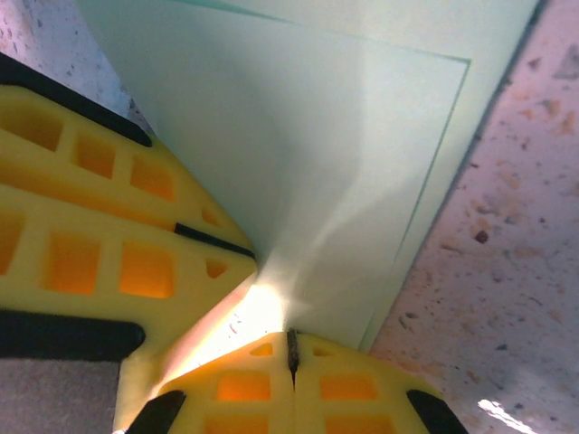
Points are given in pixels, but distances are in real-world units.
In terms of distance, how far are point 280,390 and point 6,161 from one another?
5.8 cm

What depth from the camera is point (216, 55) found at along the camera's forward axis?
0.226 feet

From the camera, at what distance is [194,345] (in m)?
0.067

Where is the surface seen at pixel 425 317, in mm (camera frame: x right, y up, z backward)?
(26, -19, -68)

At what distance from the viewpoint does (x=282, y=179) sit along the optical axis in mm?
73

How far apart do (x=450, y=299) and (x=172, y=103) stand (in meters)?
0.071

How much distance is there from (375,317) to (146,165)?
5.9 cm

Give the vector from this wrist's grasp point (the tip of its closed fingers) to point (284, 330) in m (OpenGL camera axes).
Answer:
(-0.003, 0.006, -0.001)

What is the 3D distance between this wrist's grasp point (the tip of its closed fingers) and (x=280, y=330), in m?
0.007

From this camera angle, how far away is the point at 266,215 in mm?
80

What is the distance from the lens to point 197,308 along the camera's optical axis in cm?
6.1

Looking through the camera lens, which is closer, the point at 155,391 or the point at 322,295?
the point at 155,391

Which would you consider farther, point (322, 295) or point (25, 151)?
point (322, 295)

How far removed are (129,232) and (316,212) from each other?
0.114 ft

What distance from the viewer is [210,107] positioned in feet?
0.246

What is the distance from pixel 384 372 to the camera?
0.067m

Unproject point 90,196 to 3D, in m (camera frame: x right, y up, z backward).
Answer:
(-0.035, 0.004, -0.062)

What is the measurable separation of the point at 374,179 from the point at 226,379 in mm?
47

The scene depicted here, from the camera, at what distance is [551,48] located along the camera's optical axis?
4.3cm

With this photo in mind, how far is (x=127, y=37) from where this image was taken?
8.0 centimetres

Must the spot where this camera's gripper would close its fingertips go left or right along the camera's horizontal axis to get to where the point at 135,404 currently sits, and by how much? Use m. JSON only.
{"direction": "left", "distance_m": 0.027}

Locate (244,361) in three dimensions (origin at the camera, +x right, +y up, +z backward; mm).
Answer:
(-10, -29, -73)

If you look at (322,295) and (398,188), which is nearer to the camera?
(398,188)

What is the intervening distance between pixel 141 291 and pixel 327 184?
0.038 meters
